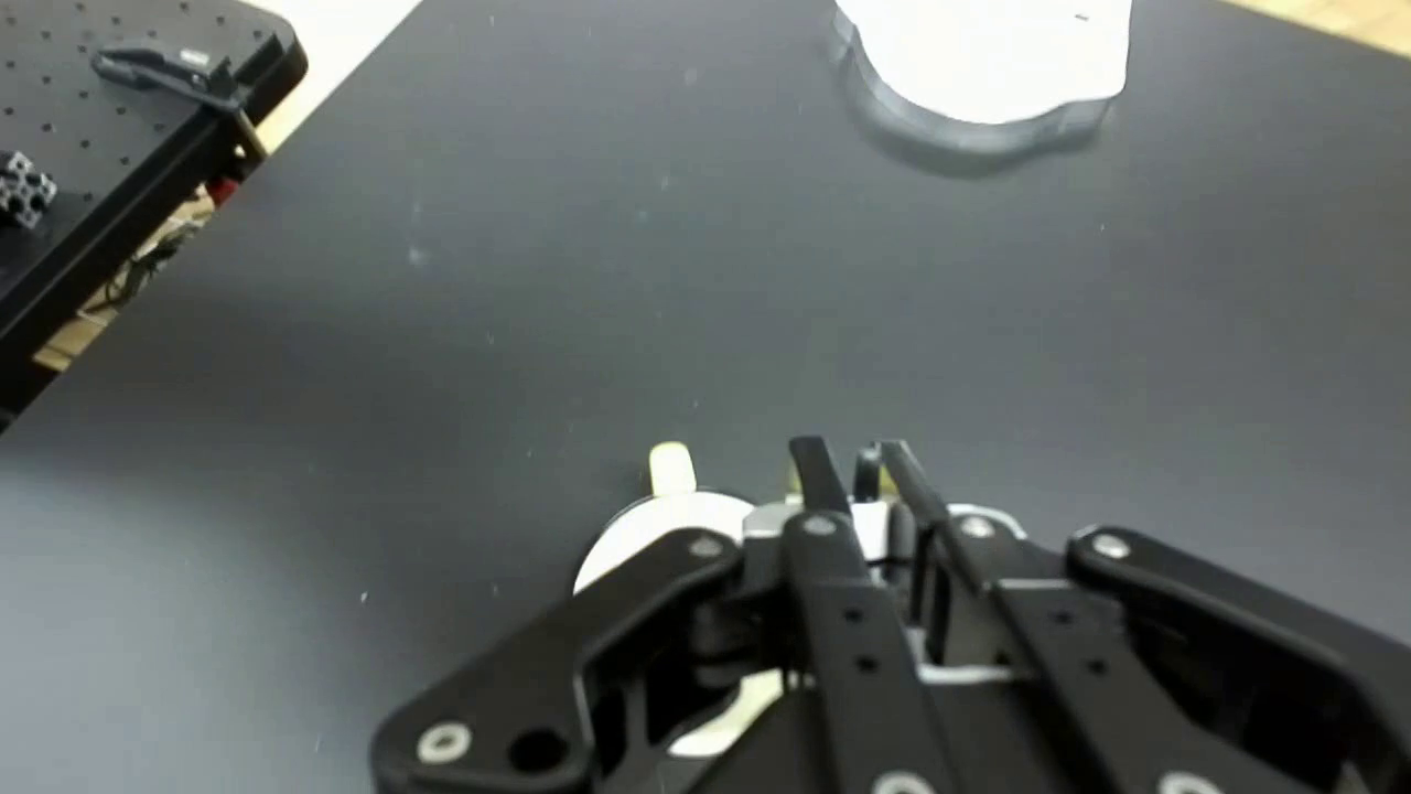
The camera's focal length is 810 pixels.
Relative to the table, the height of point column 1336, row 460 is 0.000m.
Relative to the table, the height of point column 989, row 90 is 0.018m.
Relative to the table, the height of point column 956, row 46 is 0.018m.
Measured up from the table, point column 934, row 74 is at 0.019m.
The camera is 0.374m above the table.
